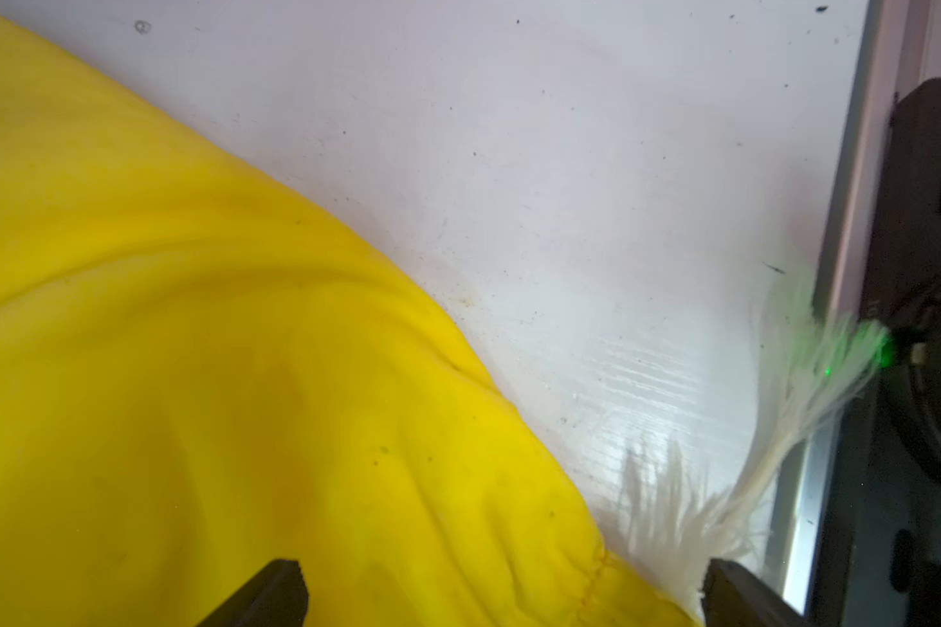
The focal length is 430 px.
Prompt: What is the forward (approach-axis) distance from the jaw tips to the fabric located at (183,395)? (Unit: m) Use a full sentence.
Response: Along the tool axis, the fabric located at (183,395) sits beyond the tool tip by 0.040 meters.

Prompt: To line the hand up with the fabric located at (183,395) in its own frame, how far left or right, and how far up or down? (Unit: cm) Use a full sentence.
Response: To center the fabric located at (183,395) on the tool axis, the gripper moves 8.9 centimeters left and 2.1 centimeters up.

